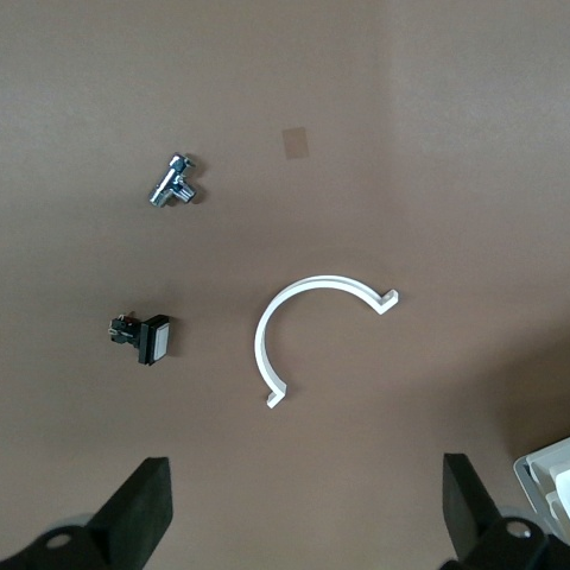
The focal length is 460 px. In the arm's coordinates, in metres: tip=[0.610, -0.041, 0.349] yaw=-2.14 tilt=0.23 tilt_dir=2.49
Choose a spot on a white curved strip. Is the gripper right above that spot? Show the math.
White curved strip: pixel (323, 282)
Going straight down, the gripper lands at: (334, 246)
Offset right in the image ≈ -0.012 m
Offset up in the image ≈ -0.036 m
Image right, in the arm's axes = (cos(yaw), sin(yaw)) = (cos(-2.14), sin(-2.14)) = (-0.539, -0.842)
Image up, in the arm's axes = (-sin(yaw), cos(yaw)) = (0.842, -0.539)
Move = offset right * image right + offset up * image up = -0.012 * (-0.539, -0.842) + (-0.036) * (0.842, -0.539) = (-0.024, 0.030) m
Target = tip + move = (0.610, -0.041) + (-0.024, 0.030) = (0.586, -0.011) m
Distance to move = sqrt((-0.024)^2 + 0.030^2) = 0.038 m
Lined up (within 0.02 m)? 0.038 >= 0.02, so no
